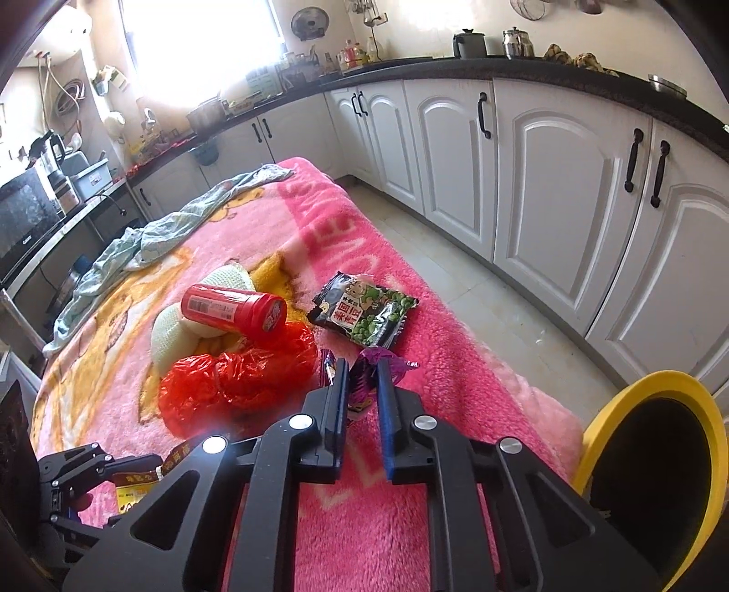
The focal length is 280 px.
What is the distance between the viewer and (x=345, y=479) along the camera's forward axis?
13.7 cm

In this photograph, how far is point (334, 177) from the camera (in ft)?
5.552

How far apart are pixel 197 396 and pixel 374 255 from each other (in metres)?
0.198

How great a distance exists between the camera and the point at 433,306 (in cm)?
20.2

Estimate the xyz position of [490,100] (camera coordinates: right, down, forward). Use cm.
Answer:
(31.1, -48.6, 50.0)

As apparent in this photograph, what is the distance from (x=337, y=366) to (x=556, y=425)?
0.455 ft

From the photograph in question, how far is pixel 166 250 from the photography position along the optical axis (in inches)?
16.96

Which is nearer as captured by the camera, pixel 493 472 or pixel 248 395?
pixel 493 472

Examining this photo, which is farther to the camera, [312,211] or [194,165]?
[194,165]

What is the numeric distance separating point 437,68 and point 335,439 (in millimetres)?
864

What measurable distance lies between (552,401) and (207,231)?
1.767ft

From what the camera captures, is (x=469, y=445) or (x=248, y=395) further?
(x=248, y=395)

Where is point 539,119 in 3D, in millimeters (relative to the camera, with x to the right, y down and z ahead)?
(380, -386, 413)

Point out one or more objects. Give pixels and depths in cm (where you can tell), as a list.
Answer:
- purple candy wrapper (365, 369): 12.7 cm
- yellow-rimmed bin (656, 469)
- green pea snack bag (365, 312): 20.6 cm
- crumpled cloth (151, 242): 43.1 cm
- crumpled red plastic bag (237, 378): 14.7 cm
- red canister (233, 312): 17.1 cm

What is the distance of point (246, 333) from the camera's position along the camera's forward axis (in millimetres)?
168

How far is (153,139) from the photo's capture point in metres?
1.252

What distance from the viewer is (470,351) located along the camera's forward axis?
176mm

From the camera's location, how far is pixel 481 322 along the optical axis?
0.847 m
